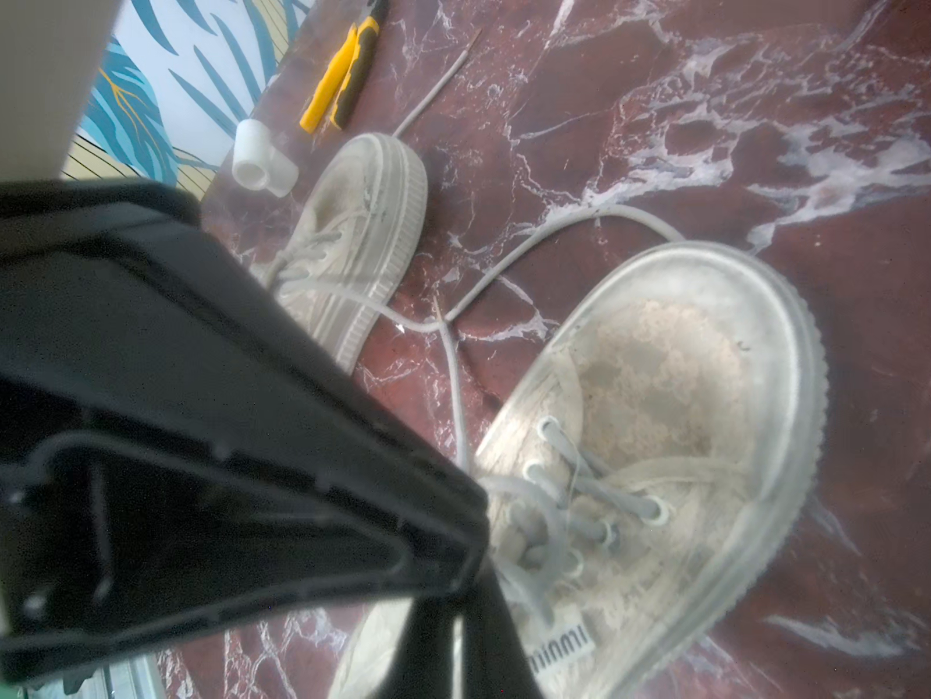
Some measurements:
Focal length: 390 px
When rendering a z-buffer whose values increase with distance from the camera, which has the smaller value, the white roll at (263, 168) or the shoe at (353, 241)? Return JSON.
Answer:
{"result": "the shoe"}
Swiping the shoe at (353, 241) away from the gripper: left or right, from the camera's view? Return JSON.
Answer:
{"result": "left"}
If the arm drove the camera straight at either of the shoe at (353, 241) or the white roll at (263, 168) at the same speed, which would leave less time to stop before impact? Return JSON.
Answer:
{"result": "the shoe"}
